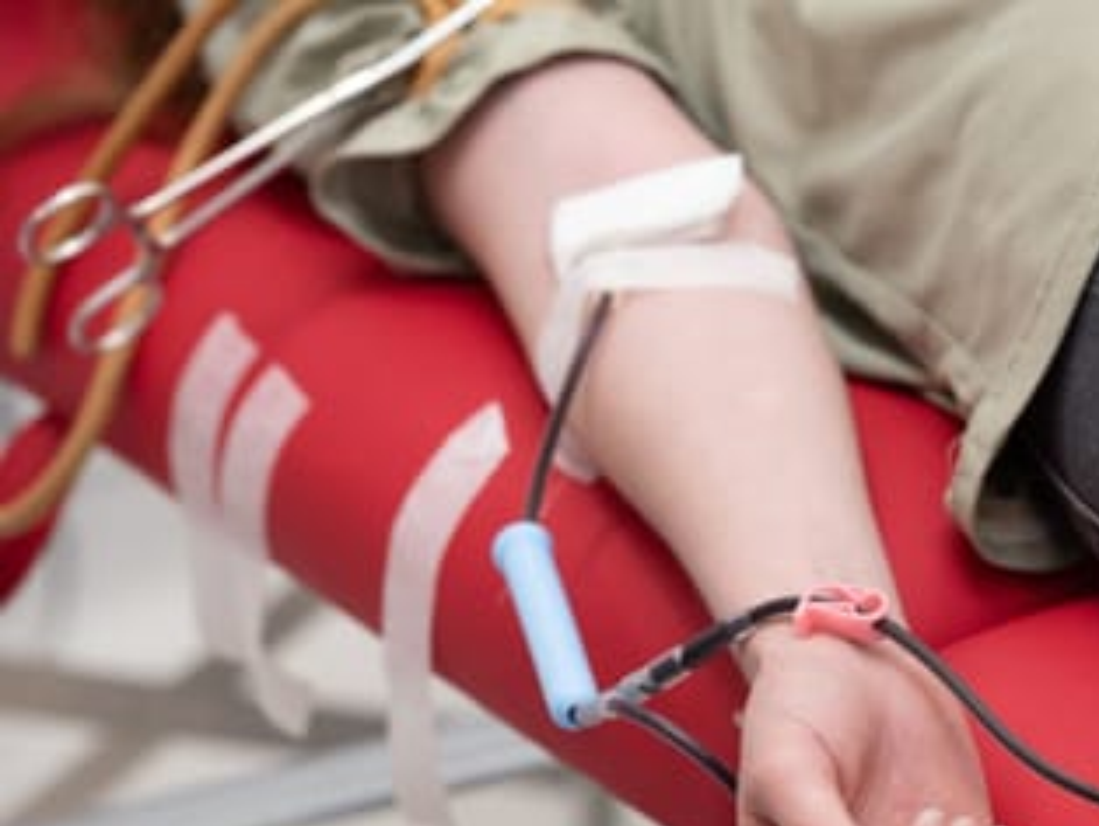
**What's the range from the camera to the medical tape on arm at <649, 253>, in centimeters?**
127

